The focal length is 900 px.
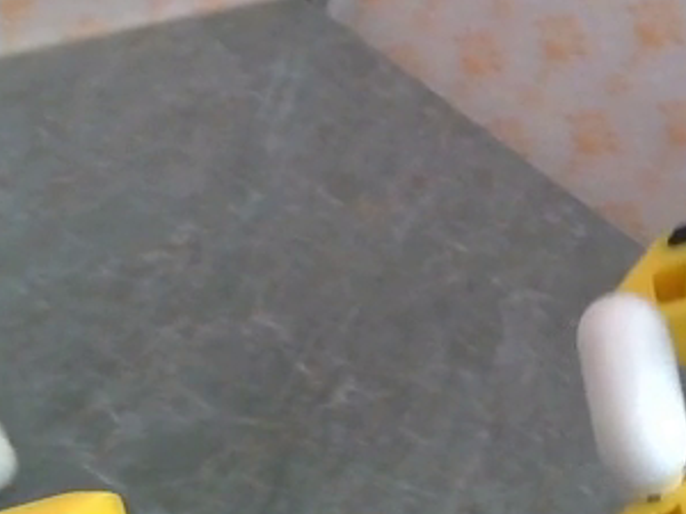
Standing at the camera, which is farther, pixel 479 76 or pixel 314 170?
pixel 479 76

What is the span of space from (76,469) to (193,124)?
0.32 metres

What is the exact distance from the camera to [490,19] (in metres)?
0.86

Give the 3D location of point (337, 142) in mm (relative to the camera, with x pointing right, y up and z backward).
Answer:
(-4, 95, -748)

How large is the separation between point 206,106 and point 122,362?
27.2cm

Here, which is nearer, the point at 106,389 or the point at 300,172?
the point at 106,389

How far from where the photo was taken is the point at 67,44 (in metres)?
0.73

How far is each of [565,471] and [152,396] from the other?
255 millimetres

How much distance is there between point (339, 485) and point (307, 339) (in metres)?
0.11

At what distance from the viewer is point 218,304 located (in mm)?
577

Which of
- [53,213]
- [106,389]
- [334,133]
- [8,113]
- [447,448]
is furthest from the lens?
[334,133]

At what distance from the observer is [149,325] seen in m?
0.55

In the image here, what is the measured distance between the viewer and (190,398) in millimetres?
520

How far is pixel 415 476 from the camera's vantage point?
526 millimetres

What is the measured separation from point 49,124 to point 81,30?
155mm

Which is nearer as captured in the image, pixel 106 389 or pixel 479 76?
pixel 106 389

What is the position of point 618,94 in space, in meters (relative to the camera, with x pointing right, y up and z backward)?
(0.254, 0.149, -0.800)

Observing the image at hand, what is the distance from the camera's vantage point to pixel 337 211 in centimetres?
68.1

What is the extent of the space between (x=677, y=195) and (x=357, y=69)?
0.32m

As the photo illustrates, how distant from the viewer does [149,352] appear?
1.755 feet

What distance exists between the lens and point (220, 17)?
838mm

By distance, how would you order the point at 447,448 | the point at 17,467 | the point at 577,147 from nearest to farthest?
the point at 17,467 < the point at 447,448 < the point at 577,147

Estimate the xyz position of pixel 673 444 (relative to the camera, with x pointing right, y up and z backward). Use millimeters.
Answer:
(74, -42, -197)
